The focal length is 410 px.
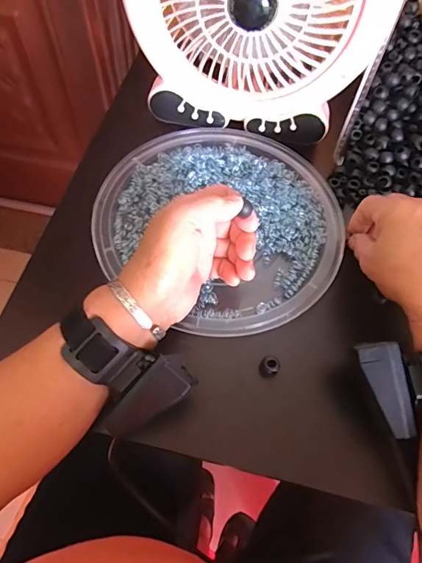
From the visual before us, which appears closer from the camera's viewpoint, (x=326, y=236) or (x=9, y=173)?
(x=326, y=236)

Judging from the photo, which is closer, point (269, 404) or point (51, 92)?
point (269, 404)

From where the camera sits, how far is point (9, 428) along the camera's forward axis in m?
0.27

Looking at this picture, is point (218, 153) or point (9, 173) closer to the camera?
point (218, 153)

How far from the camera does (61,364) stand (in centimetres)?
27.7

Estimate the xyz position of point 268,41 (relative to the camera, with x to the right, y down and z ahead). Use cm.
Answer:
(5.4, -22.5, 38.7)

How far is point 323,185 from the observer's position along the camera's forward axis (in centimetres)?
43.0

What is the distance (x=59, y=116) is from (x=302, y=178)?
78.0cm

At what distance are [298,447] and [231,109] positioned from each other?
0.35 m

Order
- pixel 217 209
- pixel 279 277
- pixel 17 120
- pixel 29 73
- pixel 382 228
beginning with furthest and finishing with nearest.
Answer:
pixel 17 120
pixel 29 73
pixel 279 277
pixel 382 228
pixel 217 209

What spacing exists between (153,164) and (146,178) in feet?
0.06

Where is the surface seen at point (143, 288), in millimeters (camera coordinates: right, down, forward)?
(-46, 5, 281)

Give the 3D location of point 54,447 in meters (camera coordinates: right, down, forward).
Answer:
(-0.108, 0.114, 0.283)

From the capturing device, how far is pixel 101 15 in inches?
21.55

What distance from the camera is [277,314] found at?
362 millimetres

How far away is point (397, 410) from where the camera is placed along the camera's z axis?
29.7 cm

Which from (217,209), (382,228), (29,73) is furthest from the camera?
(29,73)

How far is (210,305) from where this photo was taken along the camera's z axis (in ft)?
1.19

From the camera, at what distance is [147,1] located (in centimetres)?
38.5

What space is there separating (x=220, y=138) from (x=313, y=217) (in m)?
0.14

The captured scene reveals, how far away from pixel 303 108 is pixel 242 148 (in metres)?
0.07

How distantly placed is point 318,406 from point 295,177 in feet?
0.75

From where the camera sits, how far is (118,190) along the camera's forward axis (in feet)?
1.36
